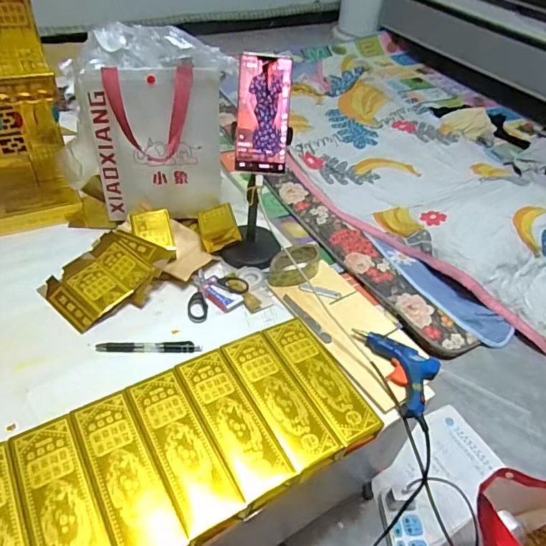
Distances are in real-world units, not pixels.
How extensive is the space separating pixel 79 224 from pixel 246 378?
0.47m

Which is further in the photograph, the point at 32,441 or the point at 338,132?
the point at 338,132

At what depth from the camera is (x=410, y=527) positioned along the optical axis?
0.82m

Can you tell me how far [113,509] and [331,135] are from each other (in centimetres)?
158.5

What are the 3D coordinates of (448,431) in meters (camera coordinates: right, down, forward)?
(0.387, 0.349, 0.991)

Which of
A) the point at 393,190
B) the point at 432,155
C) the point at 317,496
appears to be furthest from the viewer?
the point at 432,155

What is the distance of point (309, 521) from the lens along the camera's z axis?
2.845 feet

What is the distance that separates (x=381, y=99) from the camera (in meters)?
1.95

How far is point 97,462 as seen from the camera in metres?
0.49

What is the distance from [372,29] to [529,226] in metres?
1.74

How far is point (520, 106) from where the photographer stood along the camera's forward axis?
6.773 feet

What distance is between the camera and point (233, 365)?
59.3cm

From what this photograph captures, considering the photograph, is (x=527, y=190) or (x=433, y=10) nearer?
(x=527, y=190)

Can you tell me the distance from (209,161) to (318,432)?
1.566 ft

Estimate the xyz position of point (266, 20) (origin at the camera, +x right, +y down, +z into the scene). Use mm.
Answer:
(-35, -1459, 2603)

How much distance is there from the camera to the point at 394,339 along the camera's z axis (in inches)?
26.61

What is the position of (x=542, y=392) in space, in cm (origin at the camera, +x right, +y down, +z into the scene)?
(64.3, 28.5, 107.7)

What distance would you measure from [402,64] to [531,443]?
2103 millimetres

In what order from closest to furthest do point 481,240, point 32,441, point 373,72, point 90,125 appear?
point 32,441, point 90,125, point 481,240, point 373,72

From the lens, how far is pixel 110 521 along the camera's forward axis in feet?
1.48

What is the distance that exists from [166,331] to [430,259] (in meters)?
0.85

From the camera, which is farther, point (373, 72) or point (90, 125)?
point (373, 72)

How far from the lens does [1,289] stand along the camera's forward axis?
0.70 metres
